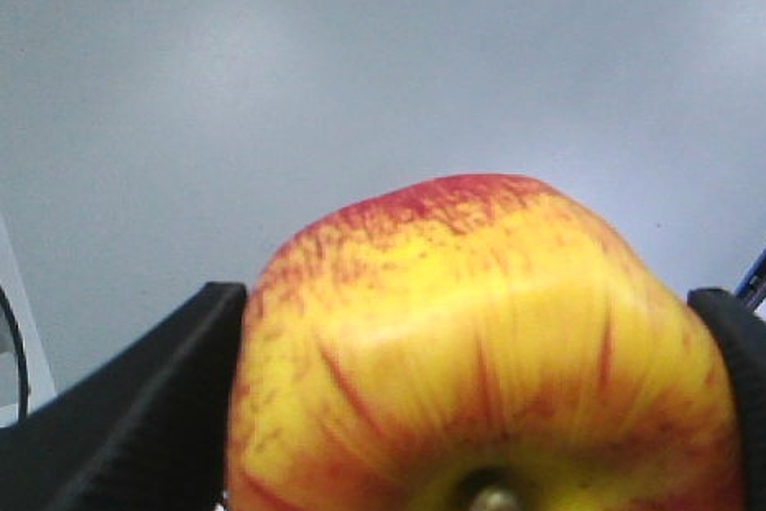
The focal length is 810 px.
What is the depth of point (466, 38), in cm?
128.4
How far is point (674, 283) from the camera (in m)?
1.079
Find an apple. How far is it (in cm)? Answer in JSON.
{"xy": [470, 380], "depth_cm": 8.4}
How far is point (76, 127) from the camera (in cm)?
133.0
